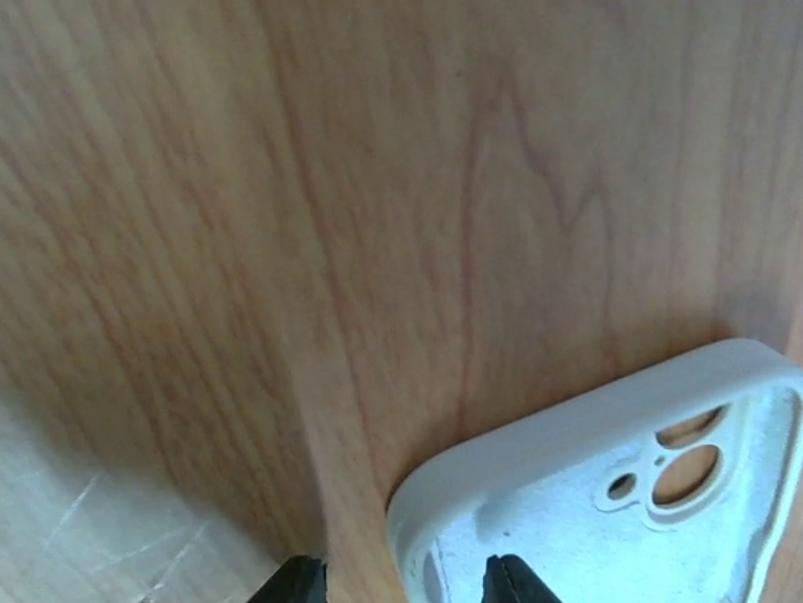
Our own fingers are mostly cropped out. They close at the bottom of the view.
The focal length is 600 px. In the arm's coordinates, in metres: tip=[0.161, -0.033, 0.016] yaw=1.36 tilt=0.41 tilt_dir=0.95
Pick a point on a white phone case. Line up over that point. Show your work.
White phone case: at (659, 576)
Spot straight below the gripper: (405, 591)
Offset right in the picture ≈ 0.063 m
Offset up in the picture ≈ -0.032 m (measured parallel to the ground, though from here the point appears above the landing spot)
Picture right, in the arm's axes = (cos(yaw), sin(yaw)) = (cos(1.36), sin(1.36)) = (0.209, 0.978)
Picture up, in the arm's axes = (-sin(yaw), cos(yaw)) = (-0.978, 0.209)
Move = offset right × picture right + offset up × picture up = 0.063 × (0.209, 0.978) + (-0.032) × (-0.978, 0.209) = (0.044, 0.055) m
Goal = tip + move = (0.161, -0.033) + (0.044, 0.055) = (0.205, 0.022) m
Distance to move = √(0.044² + 0.055²) = 0.070 m
Lined up before moving (within 0.02 m)? 0.070 ≥ 0.02, so no
